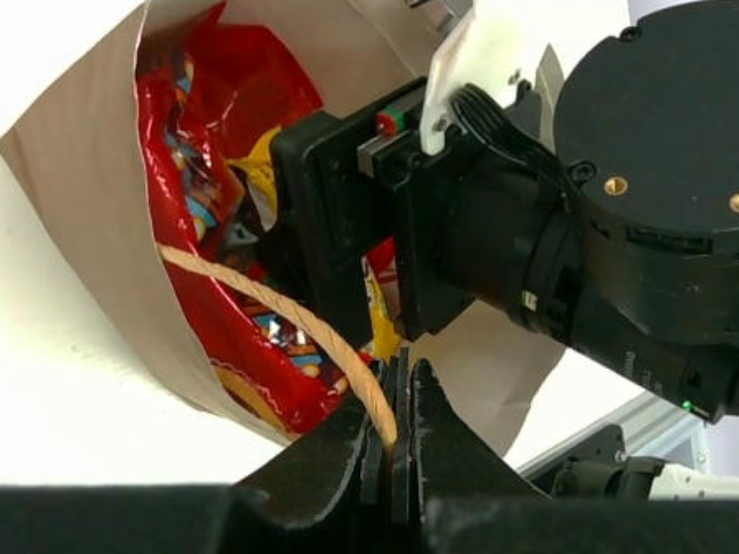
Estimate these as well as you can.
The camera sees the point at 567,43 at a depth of 68.4 centimetres.
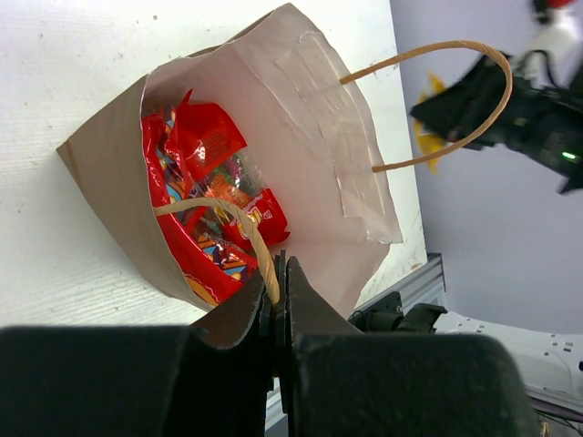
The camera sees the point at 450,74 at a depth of 73.3 centimetres.
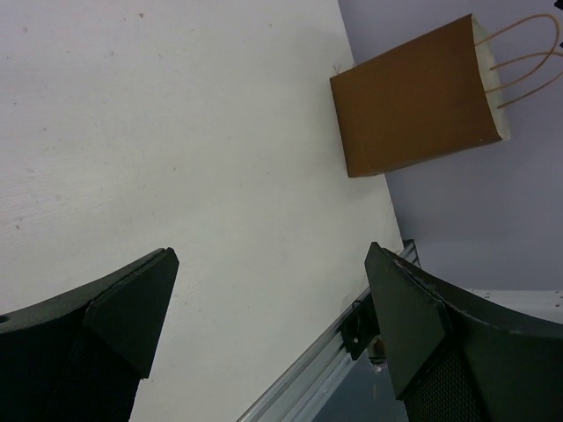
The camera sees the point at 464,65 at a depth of 52.2 centimetres.
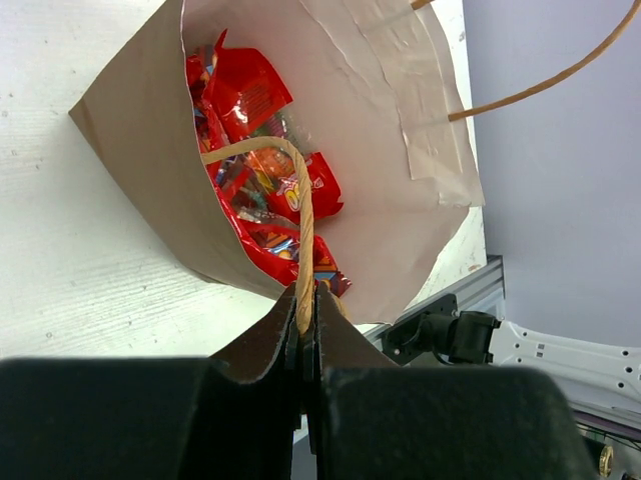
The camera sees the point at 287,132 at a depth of 34.5 centimetres.
